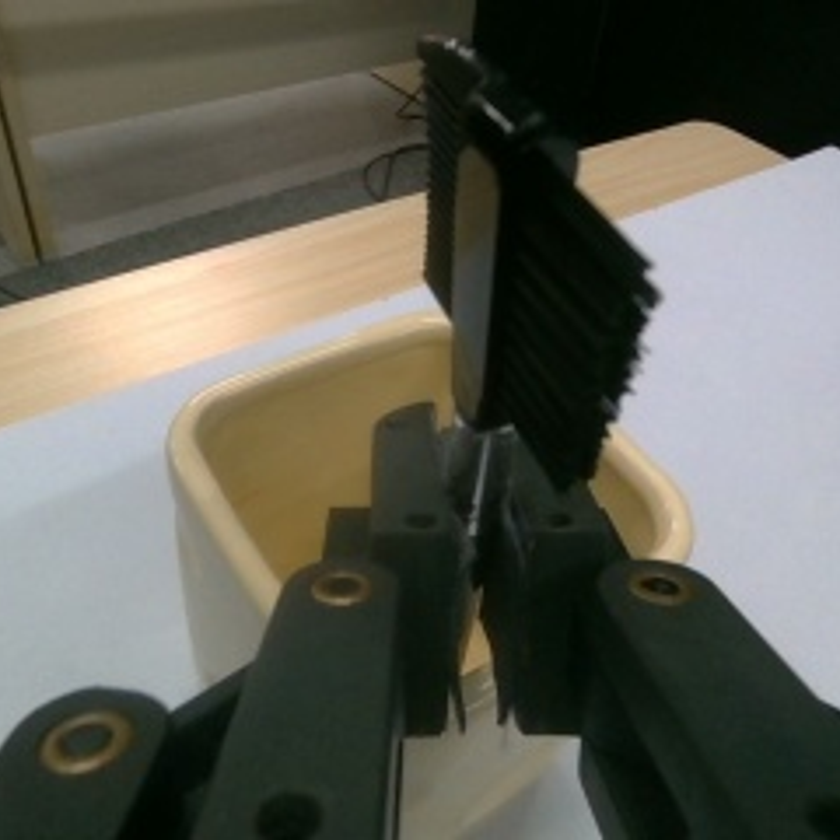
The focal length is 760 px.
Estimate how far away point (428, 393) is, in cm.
18.7
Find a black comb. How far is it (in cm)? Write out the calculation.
Position in the image: (537, 271)
Edges: (537, 113), (548, 474)
Apparent size = √((548 − 537)² + (474 − 113)²) = 361 px
True size ≈ 3.3 cm
Depth = focal length × true size / apparent size = 760 × 3.3 / 361 = 6.9 cm
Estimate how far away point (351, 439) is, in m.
0.183
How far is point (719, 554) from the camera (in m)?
0.274
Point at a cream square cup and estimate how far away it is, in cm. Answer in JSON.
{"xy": [267, 435], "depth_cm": 16.4}
